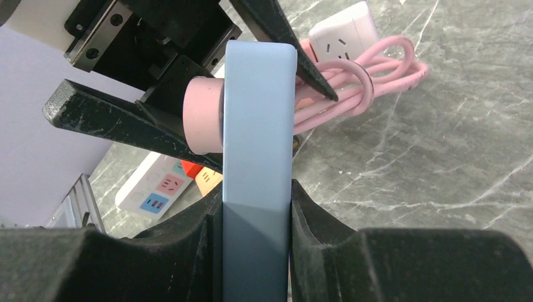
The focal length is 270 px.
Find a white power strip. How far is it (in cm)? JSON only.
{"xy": [158, 182], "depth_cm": 45.0}
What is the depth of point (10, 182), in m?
0.636
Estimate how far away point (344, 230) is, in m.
0.079
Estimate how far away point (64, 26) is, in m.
0.127
